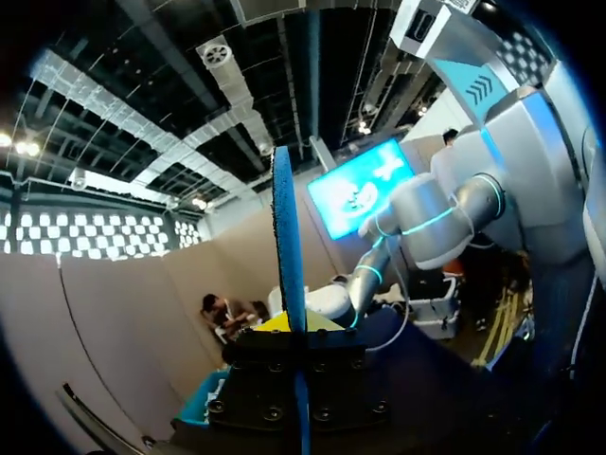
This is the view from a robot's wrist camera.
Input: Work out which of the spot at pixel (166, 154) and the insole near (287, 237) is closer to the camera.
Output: insole near (287, 237)
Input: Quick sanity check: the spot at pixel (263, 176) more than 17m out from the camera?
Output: No
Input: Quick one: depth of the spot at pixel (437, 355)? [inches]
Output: 17.6
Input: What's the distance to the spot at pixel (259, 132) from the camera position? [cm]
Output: 479.6
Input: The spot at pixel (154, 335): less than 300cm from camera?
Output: Yes
